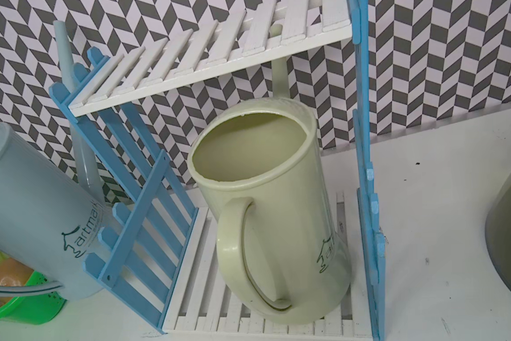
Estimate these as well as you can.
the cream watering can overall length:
23.0 centimeters
